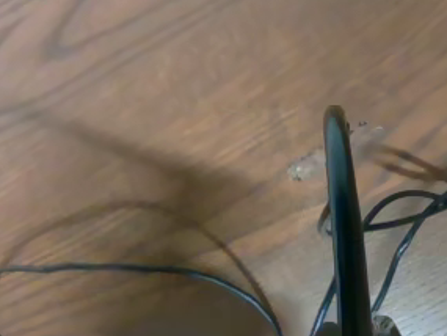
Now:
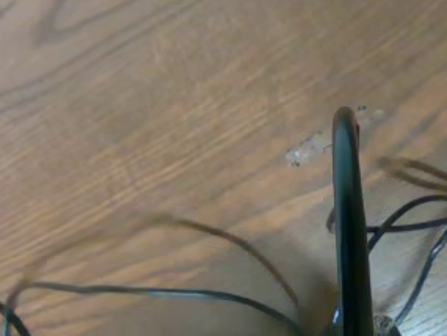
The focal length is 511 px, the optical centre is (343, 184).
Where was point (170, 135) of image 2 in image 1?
[173, 150]
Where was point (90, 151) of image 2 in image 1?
[94, 166]
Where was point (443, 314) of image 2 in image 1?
[443, 329]
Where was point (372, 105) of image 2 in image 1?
[372, 121]
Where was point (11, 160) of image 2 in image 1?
[16, 175]
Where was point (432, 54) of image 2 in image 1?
[431, 70]
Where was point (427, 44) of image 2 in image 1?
[427, 61]
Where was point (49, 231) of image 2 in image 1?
[53, 245]
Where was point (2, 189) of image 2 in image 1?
[7, 203]
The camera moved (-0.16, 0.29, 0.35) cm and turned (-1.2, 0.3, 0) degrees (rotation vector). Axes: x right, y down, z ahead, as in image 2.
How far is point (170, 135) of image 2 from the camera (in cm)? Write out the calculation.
Same point in image 1: (173, 150)
Lens distortion: small
With the camera's turn undone = (173, 150) rotated by (1.2, -0.3, 0) degrees = (170, 139)
Disparity in y = 139 - 135 = 4 px, too small to triangulate
Depth by eye: about 41.3 cm
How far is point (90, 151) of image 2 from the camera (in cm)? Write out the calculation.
Same point in image 1: (94, 166)
Lens distortion: small
With the camera's turn undone = (94, 166) rotated by (1.2, -0.3, 0) degrees = (90, 155)
Disparity in y = 155 - 151 = 4 px, too small to triangulate
Depth by eye: about 42.8 cm
